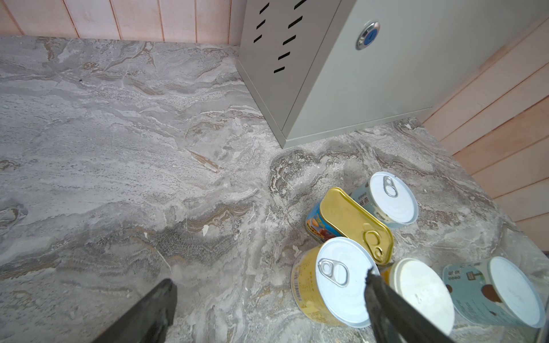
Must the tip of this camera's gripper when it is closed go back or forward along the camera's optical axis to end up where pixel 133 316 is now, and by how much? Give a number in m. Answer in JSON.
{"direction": "back", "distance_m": 0.025}

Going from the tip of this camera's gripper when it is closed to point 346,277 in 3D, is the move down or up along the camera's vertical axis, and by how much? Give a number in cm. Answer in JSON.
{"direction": "down", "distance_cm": 4.3}

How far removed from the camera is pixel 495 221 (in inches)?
16.22

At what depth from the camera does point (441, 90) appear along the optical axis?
0.479m

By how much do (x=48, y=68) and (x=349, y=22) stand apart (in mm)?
412

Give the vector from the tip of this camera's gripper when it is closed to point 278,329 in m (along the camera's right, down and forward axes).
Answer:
(0.012, 0.101, 0.110)

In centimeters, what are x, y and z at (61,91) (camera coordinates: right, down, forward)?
(-29.0, -11.2, 26.9)

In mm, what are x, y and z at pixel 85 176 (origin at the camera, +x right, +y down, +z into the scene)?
(-214, -1, 224)

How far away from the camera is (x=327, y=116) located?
318mm

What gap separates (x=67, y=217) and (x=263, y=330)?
0.762ft

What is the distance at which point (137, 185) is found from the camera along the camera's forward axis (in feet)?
0.771

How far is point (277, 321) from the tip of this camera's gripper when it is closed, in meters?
0.148

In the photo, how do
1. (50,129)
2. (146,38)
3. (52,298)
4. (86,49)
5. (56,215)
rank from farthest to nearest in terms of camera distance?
(146,38) → (86,49) → (50,129) → (56,215) → (52,298)

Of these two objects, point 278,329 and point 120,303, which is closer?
point 120,303

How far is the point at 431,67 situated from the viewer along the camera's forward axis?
1.156 ft

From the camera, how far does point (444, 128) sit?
0.561 m

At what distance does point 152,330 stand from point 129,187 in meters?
0.202

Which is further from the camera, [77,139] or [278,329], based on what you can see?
[77,139]

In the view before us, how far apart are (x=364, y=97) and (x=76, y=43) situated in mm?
487

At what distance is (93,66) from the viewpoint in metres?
0.306

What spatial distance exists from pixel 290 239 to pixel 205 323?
5.02 inches

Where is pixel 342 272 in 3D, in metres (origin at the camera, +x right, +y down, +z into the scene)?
(0.074, 0.089, 0.193)

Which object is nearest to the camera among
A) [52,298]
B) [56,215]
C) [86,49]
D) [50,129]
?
[52,298]

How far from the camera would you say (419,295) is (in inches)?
7.40

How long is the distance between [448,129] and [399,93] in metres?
0.314

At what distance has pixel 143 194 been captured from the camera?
0.763 feet

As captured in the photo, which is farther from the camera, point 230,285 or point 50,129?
point 50,129
